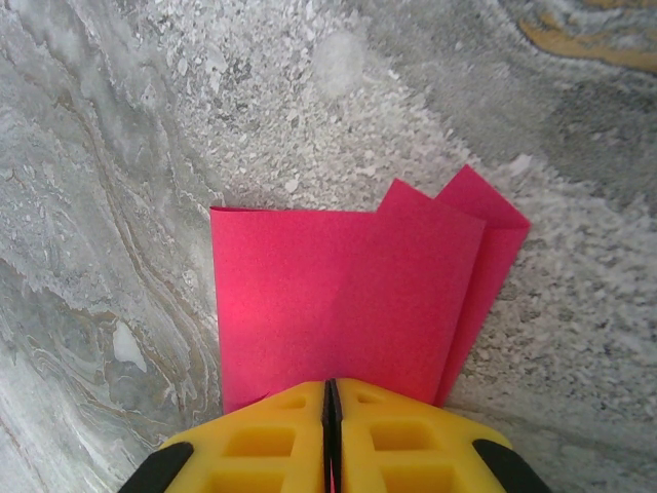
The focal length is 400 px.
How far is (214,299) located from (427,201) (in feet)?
0.228

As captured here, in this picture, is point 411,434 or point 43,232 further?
point 43,232

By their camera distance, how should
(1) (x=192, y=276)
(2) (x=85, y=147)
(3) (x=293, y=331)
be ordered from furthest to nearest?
(2) (x=85, y=147) > (1) (x=192, y=276) > (3) (x=293, y=331)

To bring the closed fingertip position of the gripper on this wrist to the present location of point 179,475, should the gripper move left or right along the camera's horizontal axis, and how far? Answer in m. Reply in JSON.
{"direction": "left", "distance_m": 0.022}

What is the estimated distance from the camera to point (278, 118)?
89mm

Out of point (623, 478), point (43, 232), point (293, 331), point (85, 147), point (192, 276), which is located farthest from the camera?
point (43, 232)

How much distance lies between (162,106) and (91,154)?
0.044 m

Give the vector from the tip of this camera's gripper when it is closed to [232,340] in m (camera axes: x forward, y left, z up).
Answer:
(0.014, 0.027, 0.010)

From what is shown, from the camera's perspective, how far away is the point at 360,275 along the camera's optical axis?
0.272 feet

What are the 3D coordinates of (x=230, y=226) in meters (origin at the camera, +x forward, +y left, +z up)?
(0.099, 0.025, 0.005)

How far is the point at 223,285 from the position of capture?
0.344 ft

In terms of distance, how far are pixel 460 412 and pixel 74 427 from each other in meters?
0.200

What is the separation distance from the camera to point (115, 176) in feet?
0.429

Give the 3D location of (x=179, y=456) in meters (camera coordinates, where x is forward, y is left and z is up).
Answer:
(0.060, 0.023, -0.032)

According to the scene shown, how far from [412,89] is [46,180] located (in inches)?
6.16

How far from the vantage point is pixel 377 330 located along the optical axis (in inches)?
3.25

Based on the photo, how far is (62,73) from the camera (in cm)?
13.8

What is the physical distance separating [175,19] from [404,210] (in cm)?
7.9

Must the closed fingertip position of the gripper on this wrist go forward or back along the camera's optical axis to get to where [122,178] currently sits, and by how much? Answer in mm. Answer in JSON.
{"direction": "forward", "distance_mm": 35}

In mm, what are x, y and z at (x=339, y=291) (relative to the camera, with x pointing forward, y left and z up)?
(87, -2, -10)

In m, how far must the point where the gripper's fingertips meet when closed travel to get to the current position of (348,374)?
0.009

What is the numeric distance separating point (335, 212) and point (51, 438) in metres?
0.231

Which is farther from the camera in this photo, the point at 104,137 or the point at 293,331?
the point at 104,137

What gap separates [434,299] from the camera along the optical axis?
7.4cm

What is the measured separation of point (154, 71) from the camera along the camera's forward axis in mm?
110

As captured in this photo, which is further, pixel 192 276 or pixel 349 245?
pixel 192 276

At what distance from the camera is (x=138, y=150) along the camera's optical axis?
121 millimetres
